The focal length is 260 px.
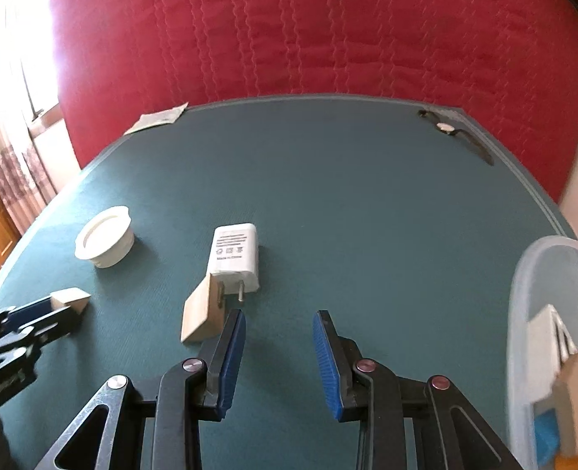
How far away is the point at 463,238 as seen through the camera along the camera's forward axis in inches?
6.75

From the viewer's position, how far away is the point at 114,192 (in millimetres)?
279

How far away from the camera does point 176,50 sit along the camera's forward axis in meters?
0.450

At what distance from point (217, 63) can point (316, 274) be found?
1.813 ft

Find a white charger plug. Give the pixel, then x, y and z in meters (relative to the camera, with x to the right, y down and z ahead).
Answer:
(235,257), at (-0.031, 0.013, 0.148)

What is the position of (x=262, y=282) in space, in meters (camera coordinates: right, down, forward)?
(-0.017, 0.030, 0.160)

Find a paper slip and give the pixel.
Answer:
(156, 118)

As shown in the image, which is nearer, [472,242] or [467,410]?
[467,410]

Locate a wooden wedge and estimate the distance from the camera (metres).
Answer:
[202,315], 0.125 metres

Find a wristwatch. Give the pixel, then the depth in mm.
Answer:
(445, 128), 322 mm

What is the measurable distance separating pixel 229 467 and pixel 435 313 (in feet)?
0.461

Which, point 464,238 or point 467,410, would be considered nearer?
point 467,410

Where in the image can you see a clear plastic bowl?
(525, 300)

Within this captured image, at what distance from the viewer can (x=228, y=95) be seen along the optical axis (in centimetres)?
52.3

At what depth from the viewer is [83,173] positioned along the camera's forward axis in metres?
0.364

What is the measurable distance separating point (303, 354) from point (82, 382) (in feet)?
0.490

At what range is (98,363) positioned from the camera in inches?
4.62

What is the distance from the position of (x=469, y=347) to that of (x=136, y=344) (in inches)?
8.01

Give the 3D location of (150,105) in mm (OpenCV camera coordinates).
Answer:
(-364, -354, 549)

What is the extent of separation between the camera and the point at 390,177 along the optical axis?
237mm

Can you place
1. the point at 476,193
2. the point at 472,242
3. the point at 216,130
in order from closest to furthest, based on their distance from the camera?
the point at 472,242, the point at 476,193, the point at 216,130

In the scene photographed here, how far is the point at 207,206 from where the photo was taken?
0.226 m
